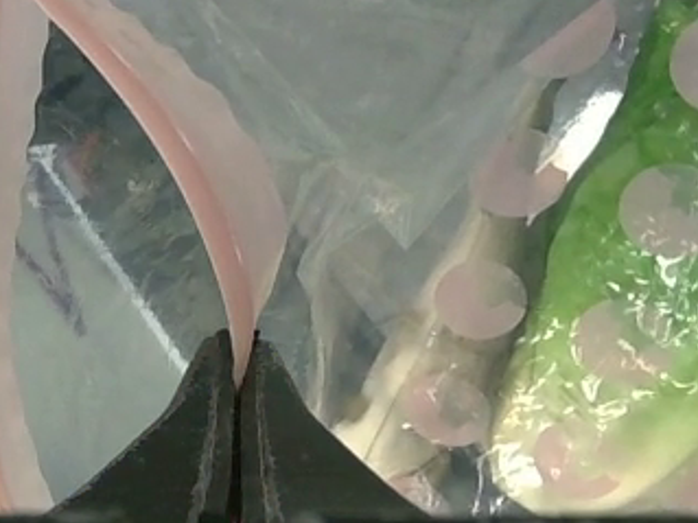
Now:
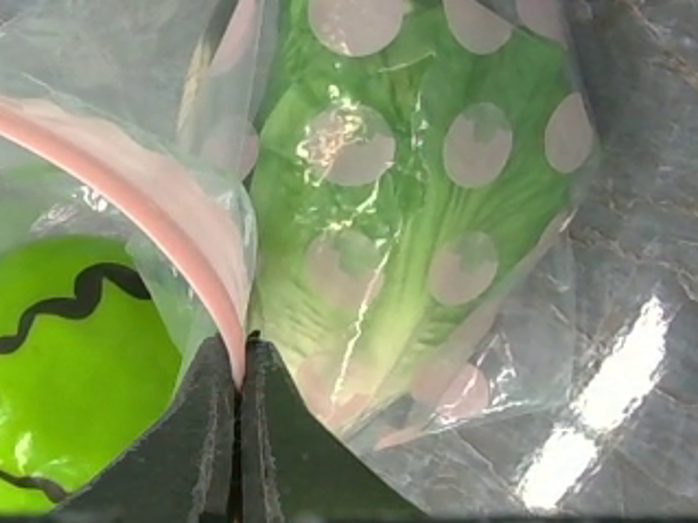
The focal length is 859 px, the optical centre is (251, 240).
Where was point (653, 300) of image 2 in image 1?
out of view
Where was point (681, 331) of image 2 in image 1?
out of view
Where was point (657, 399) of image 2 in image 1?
out of view
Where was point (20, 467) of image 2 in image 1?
out of view
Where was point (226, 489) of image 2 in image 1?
on the gripper
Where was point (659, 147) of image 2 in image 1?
out of view
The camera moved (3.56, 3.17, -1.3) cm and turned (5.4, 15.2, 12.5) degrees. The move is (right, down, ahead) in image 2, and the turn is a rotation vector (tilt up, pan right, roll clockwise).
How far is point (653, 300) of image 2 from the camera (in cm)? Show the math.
Same point in image 1: out of view, so can't triangulate
Estimated depth ~ 32.0 cm
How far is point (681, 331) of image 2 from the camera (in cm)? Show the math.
Same point in image 1: out of view, so can't triangulate
Estimated depth ~ 31.8 cm
